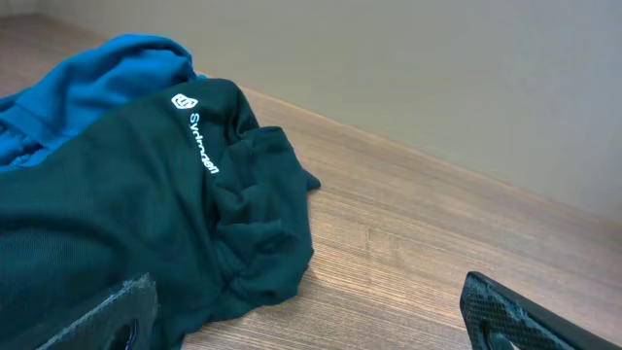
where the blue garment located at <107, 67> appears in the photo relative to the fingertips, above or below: Above.
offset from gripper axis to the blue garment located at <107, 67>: 20.0 centimetres left, 3.2 centimetres up.
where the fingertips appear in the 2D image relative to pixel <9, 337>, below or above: Above.
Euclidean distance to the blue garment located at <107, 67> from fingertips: 32.2 centimetres.
